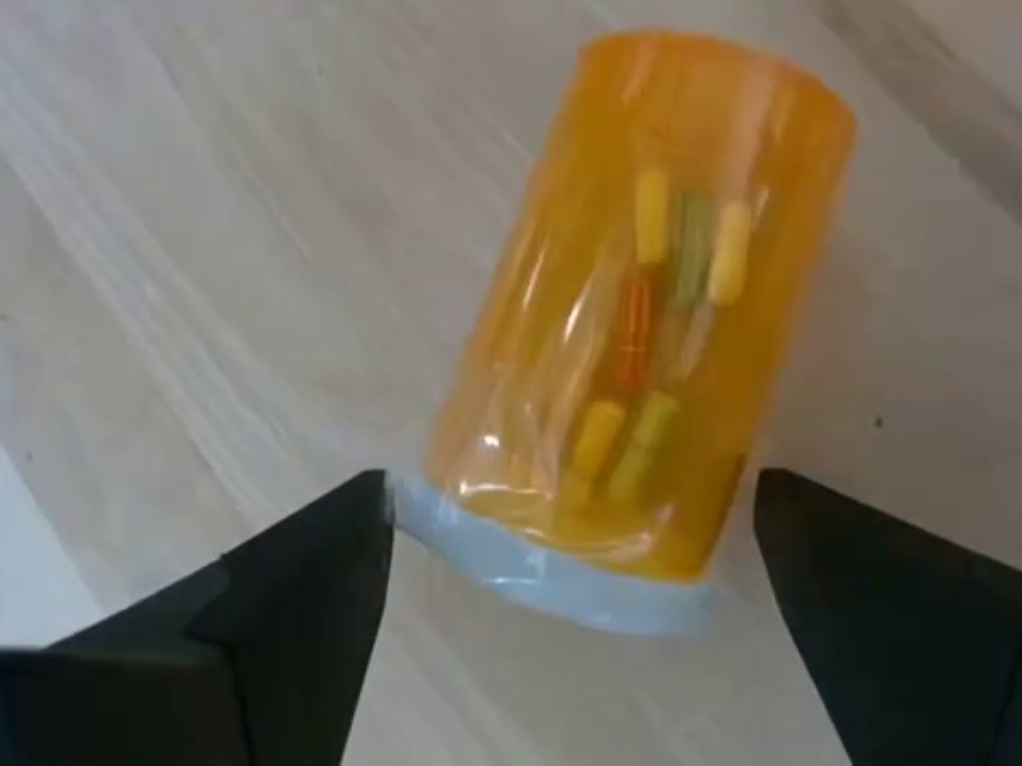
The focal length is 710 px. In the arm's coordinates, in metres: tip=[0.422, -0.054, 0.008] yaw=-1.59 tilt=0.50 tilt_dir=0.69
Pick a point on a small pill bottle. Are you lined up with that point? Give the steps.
Small pill bottle: pixel (567, 495)
Going straight down, the gripper lands at: (578, 504)
Error right in the image ~ 0.005 m
Error up in the image ~ 0.004 m
Image right, in the arm's axes = (cos(yaw), sin(yaw)) = (cos(-1.59), sin(-1.59)) = (-0.019, -1.000)
Image up, in the arm's axes = (-sin(yaw), cos(yaw)) = (1.000, -0.019)
Move = error right * image right + error up * image up = 0.005 * (-0.019, -1.000) + 0.004 * (1.000, -0.019) = (0.004, -0.005) m
Goal = tip + move = (0.422, -0.054) + (0.004, -0.005) = (0.426, -0.059) m
Distance to move = sqrt(0.004**2 + (-0.005)**2) = 0.006 m
Lined up (within 0.02 m)? 0.006 < 0.02, so yes
